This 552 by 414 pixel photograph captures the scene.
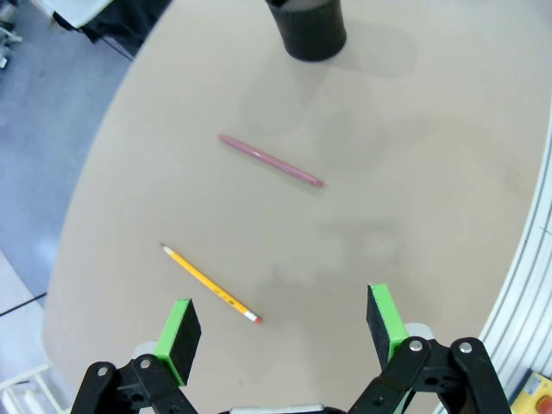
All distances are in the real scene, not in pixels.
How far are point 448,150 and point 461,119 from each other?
0.04 metres

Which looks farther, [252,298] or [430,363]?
[252,298]

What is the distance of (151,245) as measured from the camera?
393 mm

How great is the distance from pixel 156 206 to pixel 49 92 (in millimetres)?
2485

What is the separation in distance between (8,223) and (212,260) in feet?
8.92

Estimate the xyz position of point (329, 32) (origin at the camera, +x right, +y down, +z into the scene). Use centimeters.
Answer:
(5.8, -20.1, 30.7)

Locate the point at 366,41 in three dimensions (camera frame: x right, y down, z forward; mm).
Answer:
(112, -215, 343)

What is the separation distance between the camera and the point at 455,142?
0.31m

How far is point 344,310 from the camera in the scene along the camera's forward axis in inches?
12.71

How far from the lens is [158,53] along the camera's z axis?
0.43m

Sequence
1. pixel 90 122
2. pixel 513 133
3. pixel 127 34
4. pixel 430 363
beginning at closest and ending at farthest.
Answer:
pixel 430 363 → pixel 513 133 → pixel 127 34 → pixel 90 122

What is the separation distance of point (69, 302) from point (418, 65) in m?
0.63

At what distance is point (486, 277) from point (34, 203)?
258.2cm

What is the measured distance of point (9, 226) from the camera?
1936mm

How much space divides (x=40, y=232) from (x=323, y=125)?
228.5 cm

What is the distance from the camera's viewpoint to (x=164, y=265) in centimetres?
38.6

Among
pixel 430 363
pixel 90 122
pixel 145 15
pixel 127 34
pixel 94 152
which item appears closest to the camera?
pixel 430 363

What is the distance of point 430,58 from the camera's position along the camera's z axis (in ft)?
1.05

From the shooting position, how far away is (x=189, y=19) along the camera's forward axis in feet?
1.38

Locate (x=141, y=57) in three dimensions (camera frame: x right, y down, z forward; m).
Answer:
(-0.223, -0.254, 0.436)

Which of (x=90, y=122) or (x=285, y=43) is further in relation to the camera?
(x=90, y=122)

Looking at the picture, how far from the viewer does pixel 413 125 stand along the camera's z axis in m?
0.32

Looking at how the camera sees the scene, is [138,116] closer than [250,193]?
No
